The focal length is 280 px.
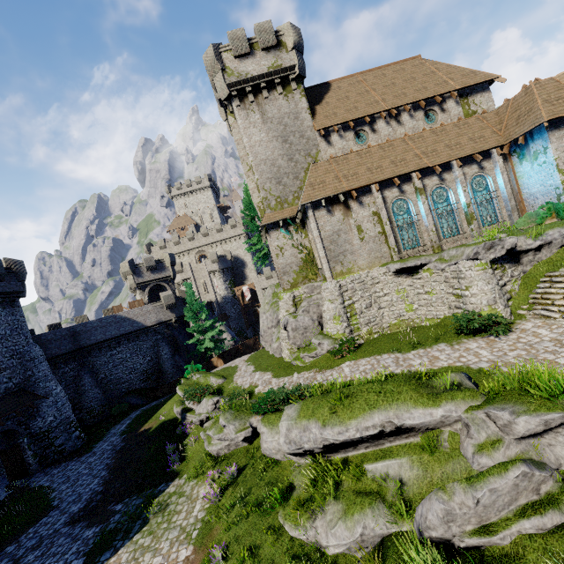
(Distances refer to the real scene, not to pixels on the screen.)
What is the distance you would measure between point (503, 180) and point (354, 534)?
23.1 metres

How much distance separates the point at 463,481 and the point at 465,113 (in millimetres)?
27480

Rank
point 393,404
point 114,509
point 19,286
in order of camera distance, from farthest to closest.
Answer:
point 19,286, point 114,509, point 393,404

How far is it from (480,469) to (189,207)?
72.9 meters

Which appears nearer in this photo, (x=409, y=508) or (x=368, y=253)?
(x=409, y=508)

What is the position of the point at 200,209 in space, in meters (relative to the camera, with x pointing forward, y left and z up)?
(70.25, 20.31, 18.11)

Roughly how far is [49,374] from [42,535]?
1463cm

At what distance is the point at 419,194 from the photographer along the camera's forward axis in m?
19.8

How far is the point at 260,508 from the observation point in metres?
10.3

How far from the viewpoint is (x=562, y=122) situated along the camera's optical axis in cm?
1734

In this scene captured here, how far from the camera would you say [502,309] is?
14.2 metres

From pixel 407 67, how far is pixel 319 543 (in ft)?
110

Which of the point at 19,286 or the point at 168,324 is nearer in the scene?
the point at 19,286

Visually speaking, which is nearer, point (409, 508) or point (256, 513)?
point (409, 508)

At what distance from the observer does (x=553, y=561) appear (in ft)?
16.1

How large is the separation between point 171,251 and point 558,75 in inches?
2251

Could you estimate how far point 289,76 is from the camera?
22.5 meters

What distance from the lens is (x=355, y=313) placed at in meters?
19.2

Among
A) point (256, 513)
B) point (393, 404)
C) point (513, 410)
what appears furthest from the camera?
point (256, 513)

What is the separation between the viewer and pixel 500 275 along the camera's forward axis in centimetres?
1527

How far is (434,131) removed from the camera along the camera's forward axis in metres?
21.5

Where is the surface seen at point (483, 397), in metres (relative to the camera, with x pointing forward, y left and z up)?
(8.11, -5.79, -3.33)

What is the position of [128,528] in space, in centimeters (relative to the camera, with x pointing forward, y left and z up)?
(1228, 670, -1073)
